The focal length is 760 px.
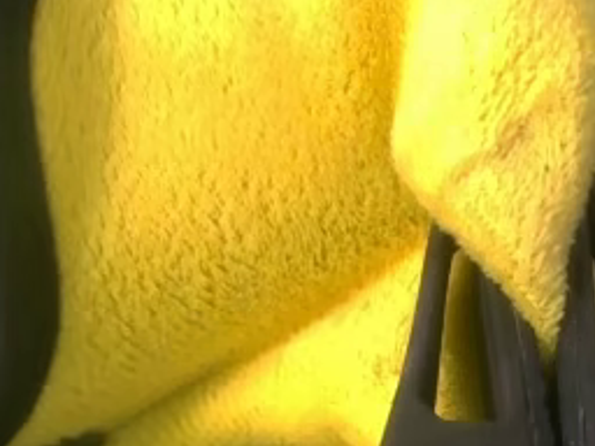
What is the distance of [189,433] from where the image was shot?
6.98 inches

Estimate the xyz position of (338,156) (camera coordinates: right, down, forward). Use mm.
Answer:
(8, -12, 142)

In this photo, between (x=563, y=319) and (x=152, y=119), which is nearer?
(x=563, y=319)

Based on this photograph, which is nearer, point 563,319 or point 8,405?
point 563,319

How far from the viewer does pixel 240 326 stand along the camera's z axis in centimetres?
16.3

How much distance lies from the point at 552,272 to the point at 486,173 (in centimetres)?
1.7

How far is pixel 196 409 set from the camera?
175mm

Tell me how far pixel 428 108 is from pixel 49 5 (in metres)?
0.080

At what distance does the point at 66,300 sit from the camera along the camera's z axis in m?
0.163

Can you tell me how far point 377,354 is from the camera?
5.71 inches

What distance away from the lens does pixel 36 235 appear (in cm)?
15.9

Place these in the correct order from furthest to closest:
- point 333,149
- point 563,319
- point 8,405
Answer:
point 8,405
point 333,149
point 563,319

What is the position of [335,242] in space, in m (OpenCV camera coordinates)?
(0.008, 0.004, 0.149)

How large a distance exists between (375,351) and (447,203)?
45 millimetres

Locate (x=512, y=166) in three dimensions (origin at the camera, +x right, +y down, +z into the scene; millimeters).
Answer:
(31, -8, 105)

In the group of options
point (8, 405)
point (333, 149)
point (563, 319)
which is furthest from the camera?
point (8, 405)

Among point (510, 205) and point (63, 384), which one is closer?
point (510, 205)

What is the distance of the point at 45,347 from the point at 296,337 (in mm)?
49

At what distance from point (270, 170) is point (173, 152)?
1.9cm

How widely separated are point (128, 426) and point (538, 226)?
4.48 inches

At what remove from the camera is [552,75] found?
0.345ft

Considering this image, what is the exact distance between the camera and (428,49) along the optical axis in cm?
11.4

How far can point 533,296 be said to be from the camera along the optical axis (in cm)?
10.1
